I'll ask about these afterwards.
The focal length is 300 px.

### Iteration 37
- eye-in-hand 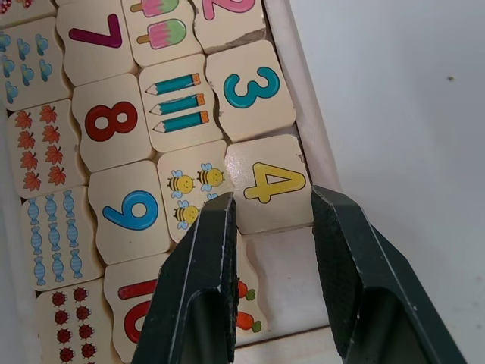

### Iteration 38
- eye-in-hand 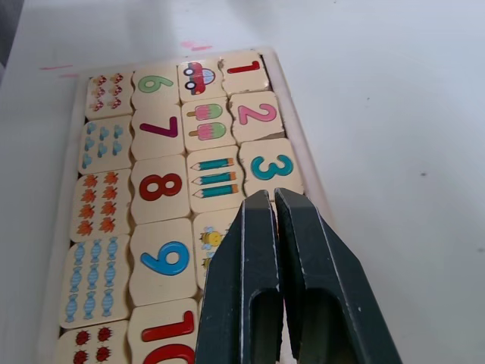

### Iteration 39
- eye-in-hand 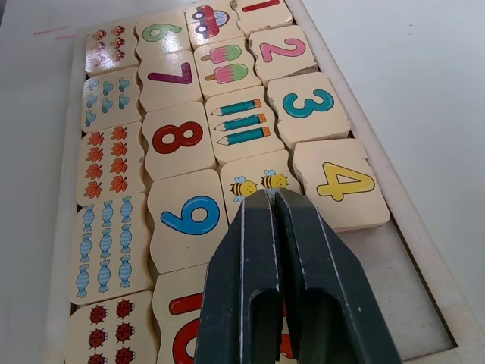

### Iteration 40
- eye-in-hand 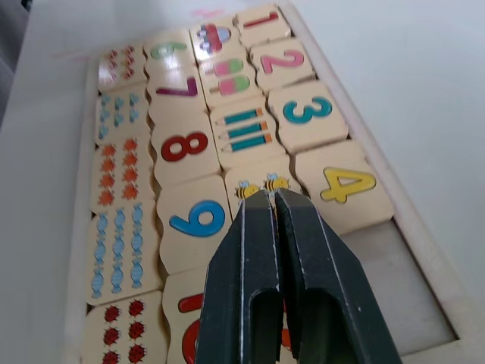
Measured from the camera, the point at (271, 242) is 6.9 cm away.
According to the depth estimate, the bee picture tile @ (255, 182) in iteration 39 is 11.0 cm from the camera.
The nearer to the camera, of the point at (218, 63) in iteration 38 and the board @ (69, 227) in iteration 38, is the board @ (69, 227) in iteration 38.
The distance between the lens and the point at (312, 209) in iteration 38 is 7.8 cm.
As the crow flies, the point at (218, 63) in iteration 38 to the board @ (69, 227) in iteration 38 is 12.8 cm.
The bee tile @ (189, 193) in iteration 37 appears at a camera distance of 11.1 cm.
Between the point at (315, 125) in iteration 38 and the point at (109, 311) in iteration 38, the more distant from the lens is the point at (315, 125) in iteration 38.
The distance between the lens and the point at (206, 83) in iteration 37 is 11.4 cm.
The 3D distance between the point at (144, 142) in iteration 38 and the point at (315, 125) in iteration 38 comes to 9.4 cm.
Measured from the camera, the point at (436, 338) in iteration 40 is 8.6 cm away.
